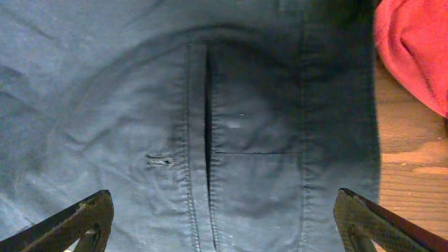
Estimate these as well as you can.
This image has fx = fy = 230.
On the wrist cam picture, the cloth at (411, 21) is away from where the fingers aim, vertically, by 0.072 m up.
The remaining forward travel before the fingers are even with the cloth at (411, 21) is 0.099 m.
